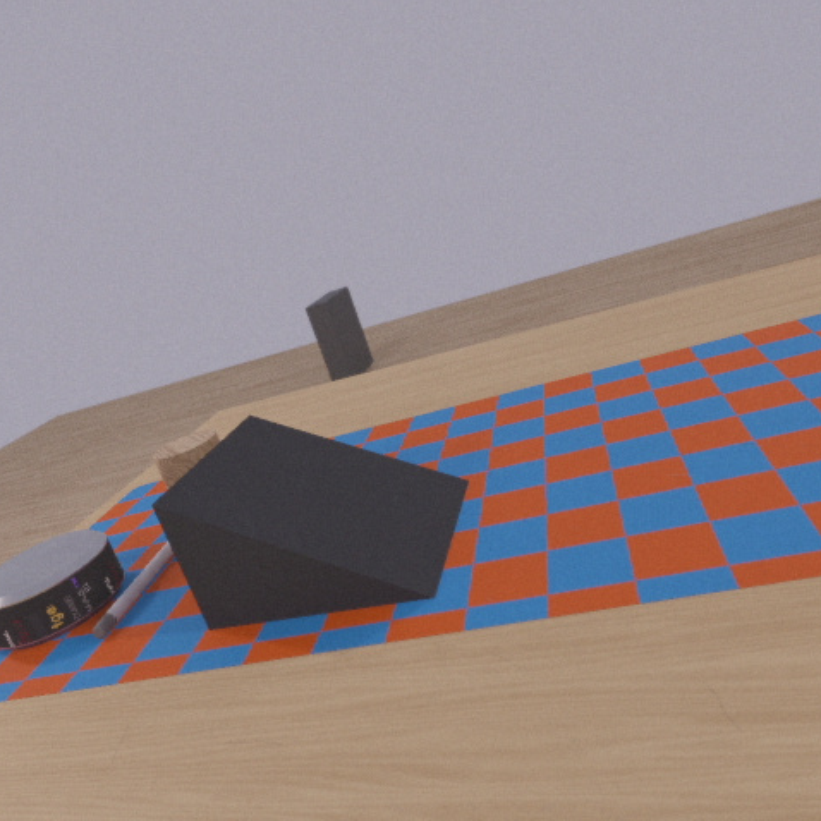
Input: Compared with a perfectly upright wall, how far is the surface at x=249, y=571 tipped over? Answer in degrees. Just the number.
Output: 0
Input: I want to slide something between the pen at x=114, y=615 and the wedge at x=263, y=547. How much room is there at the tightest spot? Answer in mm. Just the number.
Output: 70
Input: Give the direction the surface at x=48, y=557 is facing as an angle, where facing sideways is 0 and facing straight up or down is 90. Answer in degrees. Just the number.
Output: 90
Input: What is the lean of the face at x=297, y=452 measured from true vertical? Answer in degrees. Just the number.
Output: 59
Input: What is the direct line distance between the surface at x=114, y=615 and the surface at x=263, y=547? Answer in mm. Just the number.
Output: 127
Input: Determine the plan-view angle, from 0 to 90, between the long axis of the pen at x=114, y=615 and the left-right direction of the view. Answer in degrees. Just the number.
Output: 82
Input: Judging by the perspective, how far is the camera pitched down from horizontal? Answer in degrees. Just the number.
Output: 17
